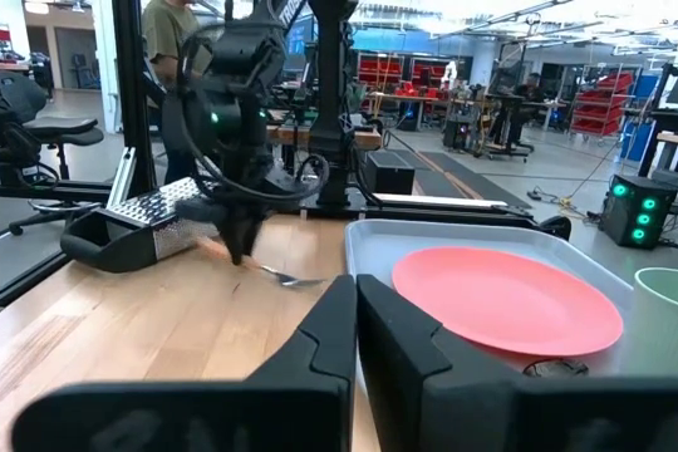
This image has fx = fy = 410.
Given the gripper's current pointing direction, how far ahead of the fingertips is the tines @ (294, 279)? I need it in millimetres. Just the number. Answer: 379
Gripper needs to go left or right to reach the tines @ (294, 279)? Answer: left
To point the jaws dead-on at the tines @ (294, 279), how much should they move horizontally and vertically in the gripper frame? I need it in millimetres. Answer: left: 50; down: 194
